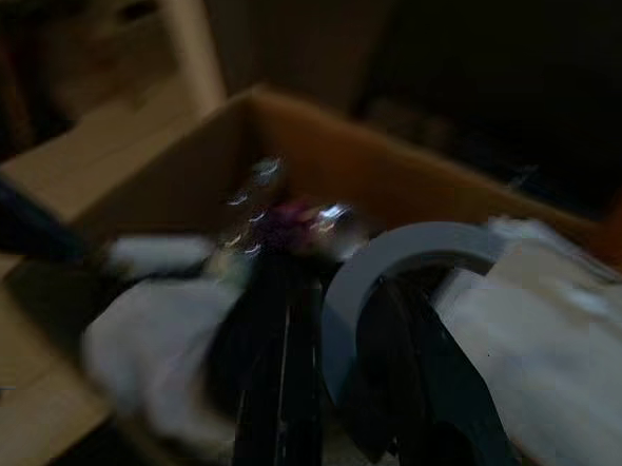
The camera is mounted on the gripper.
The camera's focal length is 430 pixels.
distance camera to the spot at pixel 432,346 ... 3.0 inches
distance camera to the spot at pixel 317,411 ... 2.6 inches
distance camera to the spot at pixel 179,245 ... 16.6 inches
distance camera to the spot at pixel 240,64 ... 37.0 inches
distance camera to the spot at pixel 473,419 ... 2.6 inches
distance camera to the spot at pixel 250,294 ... 12.7 inches
